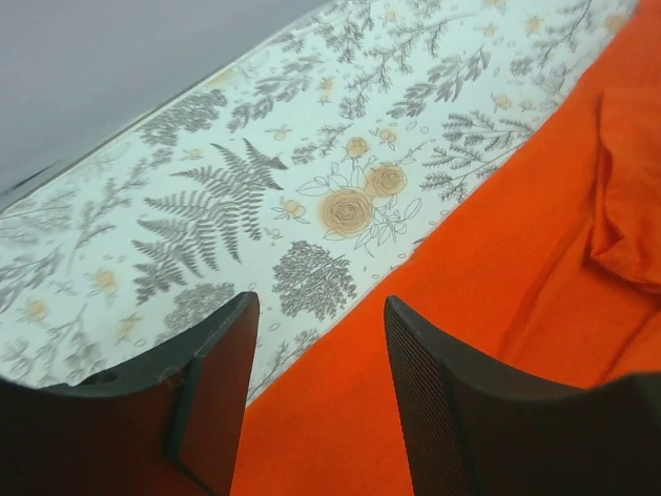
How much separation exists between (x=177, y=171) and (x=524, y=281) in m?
0.282

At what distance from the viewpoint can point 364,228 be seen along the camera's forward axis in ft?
1.024

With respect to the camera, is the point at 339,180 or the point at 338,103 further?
the point at 338,103

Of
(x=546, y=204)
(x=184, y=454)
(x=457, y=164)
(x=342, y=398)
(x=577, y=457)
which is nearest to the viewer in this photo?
(x=577, y=457)

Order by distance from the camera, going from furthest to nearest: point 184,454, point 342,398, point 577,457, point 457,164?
point 457,164
point 342,398
point 184,454
point 577,457

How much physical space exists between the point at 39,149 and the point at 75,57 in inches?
3.54

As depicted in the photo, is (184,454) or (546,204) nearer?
(184,454)

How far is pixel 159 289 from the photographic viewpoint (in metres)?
0.307

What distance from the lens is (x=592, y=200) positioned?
293 millimetres

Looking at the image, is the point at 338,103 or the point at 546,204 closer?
the point at 546,204

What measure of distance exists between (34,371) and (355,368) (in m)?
0.235

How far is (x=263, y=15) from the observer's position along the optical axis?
0.380m

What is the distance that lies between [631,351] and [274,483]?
0.239 metres

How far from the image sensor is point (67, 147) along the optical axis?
1.163 feet

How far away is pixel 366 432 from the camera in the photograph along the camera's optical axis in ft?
0.852

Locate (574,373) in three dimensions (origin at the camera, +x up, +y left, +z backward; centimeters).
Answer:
(-8.0, -15.4, -26.1)

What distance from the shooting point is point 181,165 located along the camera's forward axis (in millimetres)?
344

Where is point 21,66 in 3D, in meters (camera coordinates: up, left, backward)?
(0.129, 0.219, -0.286)

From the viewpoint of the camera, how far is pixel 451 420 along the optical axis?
0.070m

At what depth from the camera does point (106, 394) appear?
0.183 feet

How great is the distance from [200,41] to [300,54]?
0.088 metres

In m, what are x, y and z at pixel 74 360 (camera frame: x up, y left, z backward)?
(-0.083, 0.187, -0.293)

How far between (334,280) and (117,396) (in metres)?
0.250
